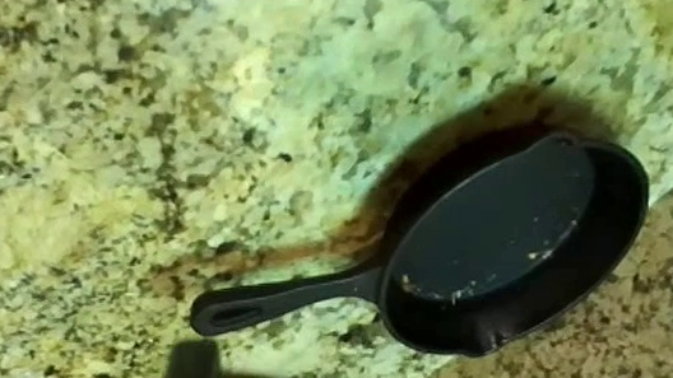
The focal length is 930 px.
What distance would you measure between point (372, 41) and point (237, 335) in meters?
0.19

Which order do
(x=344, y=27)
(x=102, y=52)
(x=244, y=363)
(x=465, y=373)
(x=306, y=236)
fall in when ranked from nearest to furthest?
(x=102, y=52) → (x=344, y=27) → (x=306, y=236) → (x=244, y=363) → (x=465, y=373)

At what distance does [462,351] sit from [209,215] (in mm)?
186

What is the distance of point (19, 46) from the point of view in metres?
0.35

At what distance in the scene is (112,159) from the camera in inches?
15.87

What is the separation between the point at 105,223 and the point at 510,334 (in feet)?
0.83

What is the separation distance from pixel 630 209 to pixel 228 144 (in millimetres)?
232

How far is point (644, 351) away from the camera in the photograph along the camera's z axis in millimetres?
536

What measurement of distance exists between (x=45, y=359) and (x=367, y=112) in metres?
0.21

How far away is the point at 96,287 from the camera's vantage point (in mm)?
448

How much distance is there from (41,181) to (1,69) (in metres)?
0.06

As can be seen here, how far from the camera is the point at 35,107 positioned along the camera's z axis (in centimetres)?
37.3

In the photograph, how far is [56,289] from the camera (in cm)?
43.9

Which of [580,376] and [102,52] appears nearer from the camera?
[102,52]

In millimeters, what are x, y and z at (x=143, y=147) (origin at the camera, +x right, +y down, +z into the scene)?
(-83, -18, 405)

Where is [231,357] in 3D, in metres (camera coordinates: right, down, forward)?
(-0.060, 0.095, 0.521)

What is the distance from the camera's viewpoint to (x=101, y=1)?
0.35 meters

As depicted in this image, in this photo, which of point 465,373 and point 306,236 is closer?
point 306,236

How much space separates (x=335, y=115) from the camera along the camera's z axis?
1.429 ft

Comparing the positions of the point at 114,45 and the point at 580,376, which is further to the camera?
the point at 580,376

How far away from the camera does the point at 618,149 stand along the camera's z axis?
0.47 metres

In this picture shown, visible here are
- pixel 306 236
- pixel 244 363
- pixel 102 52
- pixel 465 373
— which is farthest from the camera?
pixel 465 373

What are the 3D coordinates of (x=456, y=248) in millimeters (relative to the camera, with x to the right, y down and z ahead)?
(67, 34, 524)
